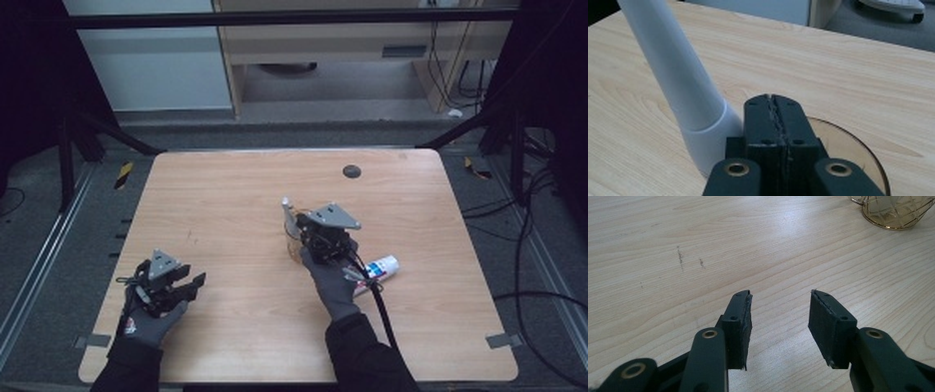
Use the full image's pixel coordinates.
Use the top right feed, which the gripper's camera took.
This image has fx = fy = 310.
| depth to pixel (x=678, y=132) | 292 millimeters |
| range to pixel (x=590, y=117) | 308 millimeters |
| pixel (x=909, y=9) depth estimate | 1618 millimeters |
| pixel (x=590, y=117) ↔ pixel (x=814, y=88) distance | 242 millimeters |
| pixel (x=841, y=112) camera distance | 313 millimeters |
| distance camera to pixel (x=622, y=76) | 363 millimeters |
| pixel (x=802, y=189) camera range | 83 millimeters |
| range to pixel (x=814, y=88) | 342 millimeters |
